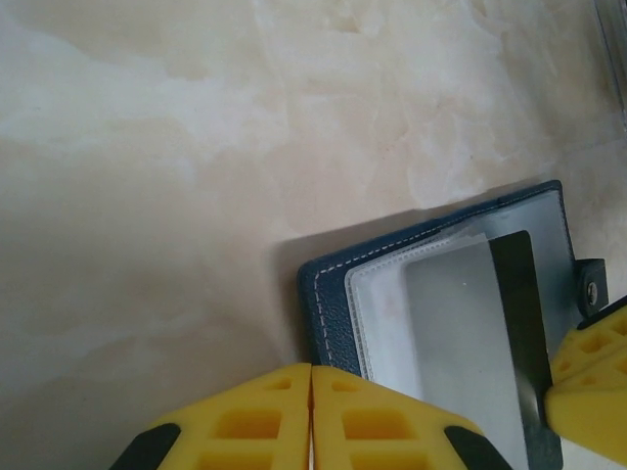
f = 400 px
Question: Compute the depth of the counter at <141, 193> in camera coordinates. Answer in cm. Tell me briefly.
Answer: About 8.0cm.

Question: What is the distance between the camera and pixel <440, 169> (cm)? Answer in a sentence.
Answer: That's 14.2cm.

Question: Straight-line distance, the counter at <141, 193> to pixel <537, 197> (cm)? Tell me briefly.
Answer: Roughly 15.7cm.

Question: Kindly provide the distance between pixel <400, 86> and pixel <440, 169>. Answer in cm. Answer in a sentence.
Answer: That's roughly 3.2cm.

